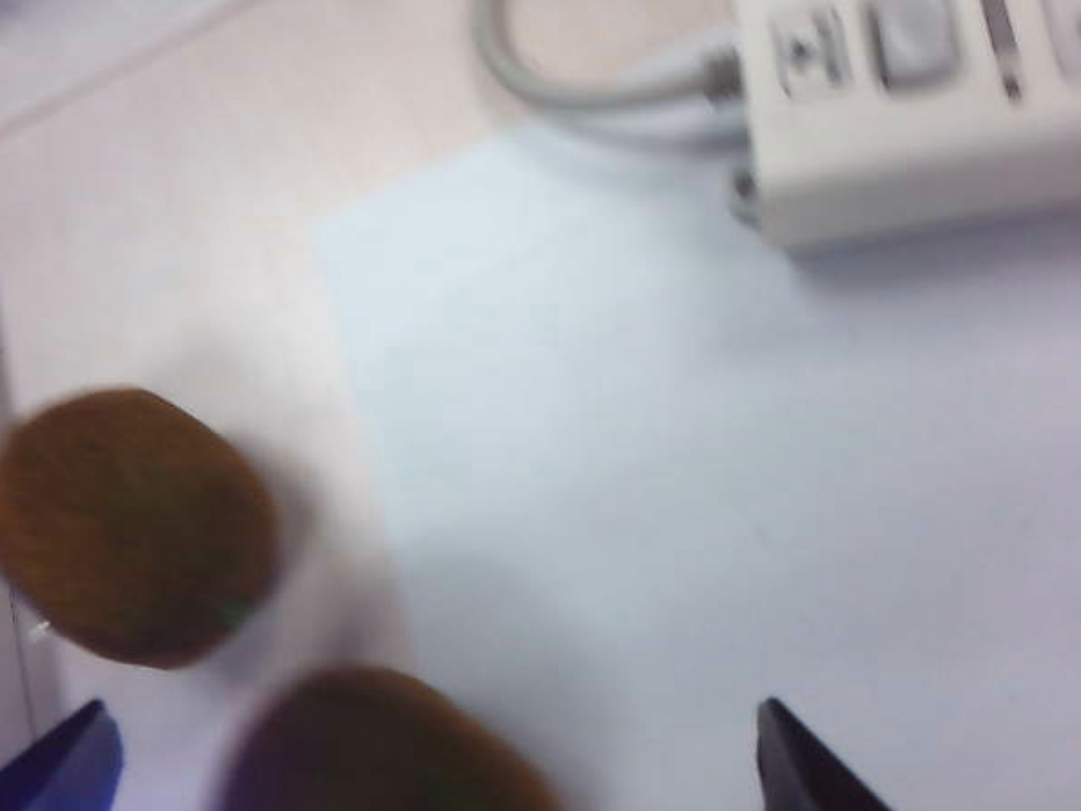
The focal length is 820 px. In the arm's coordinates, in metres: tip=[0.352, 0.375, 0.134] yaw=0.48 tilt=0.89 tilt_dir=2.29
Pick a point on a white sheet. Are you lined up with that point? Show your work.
White sheet: pixel (682, 501)
Going straight down, the gripper lands at: (597, 680)
Offset right in the image ≈ 0.020 m
Offset up in the image ≈ 0.039 m
Image right, in the arm's axes = (cos(yaw), sin(yaw)) = (cos(0.48), sin(0.48)) = (0.887, 0.462)
Image up, in the arm's axes = (-sin(yaw), cos(yaw)) = (-0.462, 0.887)
Move = offset right * image right + offset up * image up = 0.020 * (0.887, 0.462) + 0.039 * (-0.462, 0.887) = (0.000, 0.044) m
New position = tip + move = (0.352, 0.375) + (0.000, 0.044) = (0.352, 0.419) m
Distance to move = sqrt(0.000^2 + 0.044^2) = 0.044 m
Lined up (within 0.02 m)? 0.044 >= 0.02, so no
